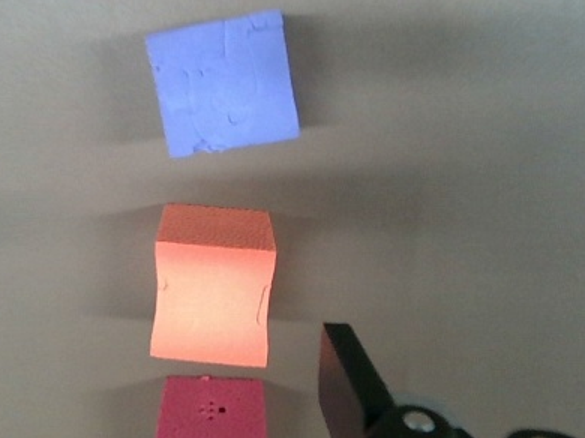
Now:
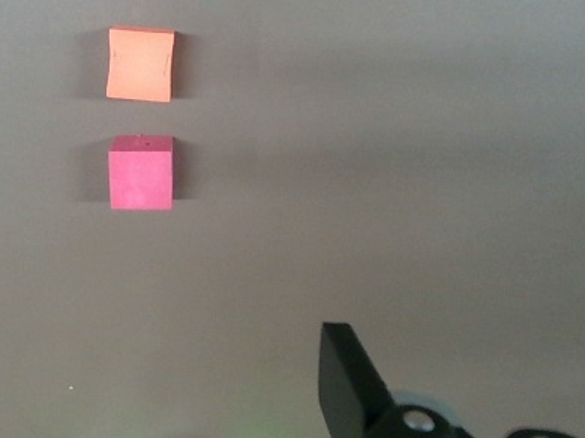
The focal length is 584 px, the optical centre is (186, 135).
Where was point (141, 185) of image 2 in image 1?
out of view
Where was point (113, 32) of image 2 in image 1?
[162, 245]
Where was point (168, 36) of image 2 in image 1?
[266, 254]
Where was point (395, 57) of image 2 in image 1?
out of view
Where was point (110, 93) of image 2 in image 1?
[157, 351]
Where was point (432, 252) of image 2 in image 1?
out of view
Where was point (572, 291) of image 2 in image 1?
out of view
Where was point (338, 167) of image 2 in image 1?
out of view
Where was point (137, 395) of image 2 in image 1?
out of view
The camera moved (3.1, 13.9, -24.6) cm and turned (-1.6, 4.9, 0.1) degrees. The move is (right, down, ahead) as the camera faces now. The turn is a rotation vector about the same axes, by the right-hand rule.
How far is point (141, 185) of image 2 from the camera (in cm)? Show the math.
In image 1: out of view, so can't triangulate
Depth ≈ 56.0 cm
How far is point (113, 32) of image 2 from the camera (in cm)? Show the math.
In image 1: (162, 245)
Lens distortion: small
Without the rotation = (162, 245) rotated by (1.6, -4.9, -0.1) degrees = (112, 229)
Parallax in y = 229 − 32 = 197 px
Pixels from centre = 229 − 135 = 94 px
Depth = (focal length × move down − pixels from centre × move ahead) ÷ parallax = (584 × 13.9 − 94 × (-24.6)) ÷ 197 = (8117.6 − (-2312.4)) ÷ 197 = 10430 ÷ 197 = 52.9 cm
